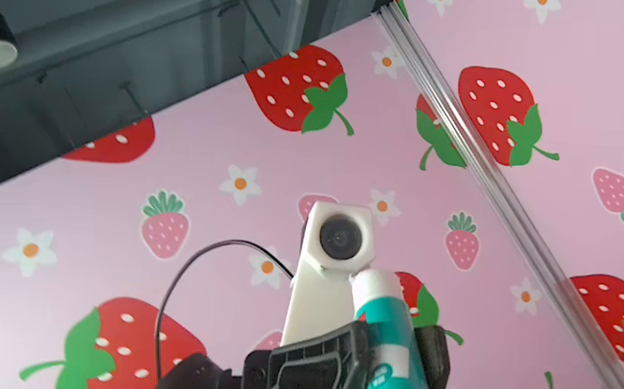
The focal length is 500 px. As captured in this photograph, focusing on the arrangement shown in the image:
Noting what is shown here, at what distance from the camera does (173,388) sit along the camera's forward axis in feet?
0.963

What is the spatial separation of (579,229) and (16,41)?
222.5 centimetres

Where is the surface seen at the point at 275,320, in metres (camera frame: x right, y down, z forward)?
(-0.050, 0.181, 0.783)

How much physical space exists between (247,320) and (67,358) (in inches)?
9.29

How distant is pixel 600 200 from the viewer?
70.6 cm

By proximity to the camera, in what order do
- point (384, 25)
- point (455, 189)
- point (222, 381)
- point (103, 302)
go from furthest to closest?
1. point (384, 25)
2. point (455, 189)
3. point (103, 302)
4. point (222, 381)

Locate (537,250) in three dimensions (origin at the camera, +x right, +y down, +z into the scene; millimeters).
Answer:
(414, 94, 858)

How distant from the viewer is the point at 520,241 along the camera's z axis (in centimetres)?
86.9

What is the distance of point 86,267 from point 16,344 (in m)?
0.121

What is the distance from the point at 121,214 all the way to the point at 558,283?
73.4cm

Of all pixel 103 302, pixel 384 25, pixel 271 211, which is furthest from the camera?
pixel 384 25

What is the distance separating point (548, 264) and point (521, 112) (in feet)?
0.888

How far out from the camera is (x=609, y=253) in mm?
732

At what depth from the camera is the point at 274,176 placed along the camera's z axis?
850mm

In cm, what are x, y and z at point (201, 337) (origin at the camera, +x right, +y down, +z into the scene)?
(-15.3, 19.6, 76.6)

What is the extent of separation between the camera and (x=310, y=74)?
91.4 centimetres

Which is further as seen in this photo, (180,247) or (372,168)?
(372,168)

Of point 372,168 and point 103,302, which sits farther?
point 372,168

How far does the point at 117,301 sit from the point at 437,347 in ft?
2.213

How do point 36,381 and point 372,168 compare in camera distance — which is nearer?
point 36,381

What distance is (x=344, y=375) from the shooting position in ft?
0.568

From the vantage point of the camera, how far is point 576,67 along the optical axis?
65.1 cm

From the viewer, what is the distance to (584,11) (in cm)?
60.7
